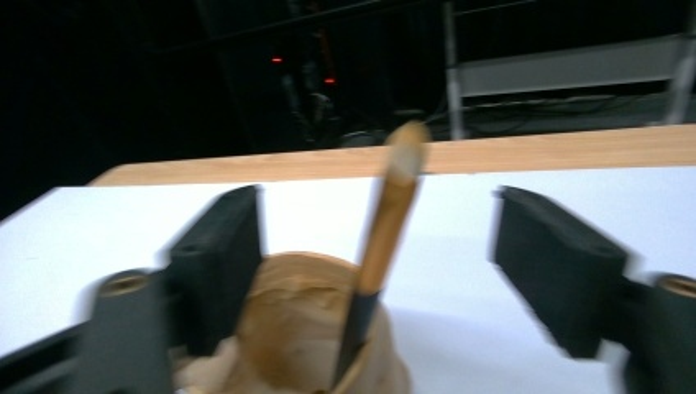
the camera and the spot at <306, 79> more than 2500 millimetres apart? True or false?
False.
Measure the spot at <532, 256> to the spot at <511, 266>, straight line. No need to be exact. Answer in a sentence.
The spot at <511, 266> lies at a distance from the spot at <532, 256> of about 1 centimetre.
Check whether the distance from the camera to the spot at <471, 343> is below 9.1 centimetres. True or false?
False.
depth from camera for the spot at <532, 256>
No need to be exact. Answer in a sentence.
In camera coordinates, the spot at <532, 256> has a depth of 8 centimetres.
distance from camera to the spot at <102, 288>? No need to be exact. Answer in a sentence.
The spot at <102, 288> lies at roughly 6 centimetres from the camera.
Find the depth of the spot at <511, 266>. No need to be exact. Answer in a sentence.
The estimated depth of the spot at <511, 266> from the camera is 9 centimetres.
